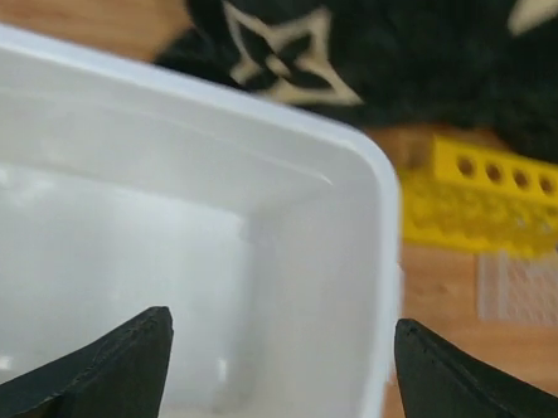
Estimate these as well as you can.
How much more must the gripper move forward for its fingers to be level with the white tub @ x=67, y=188 in millimetres? Roughly is fine. Just the number. 234
Relative to where the hand is now, is the white tub left or right? left
From this vantage point, how far off is the yellow holed rack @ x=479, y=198 in millimetres? Roughly is fine. Just the number. 464
what sideways move puts the gripper in line with the yellow holed rack in millimetres? Roughly is fine. right by 180
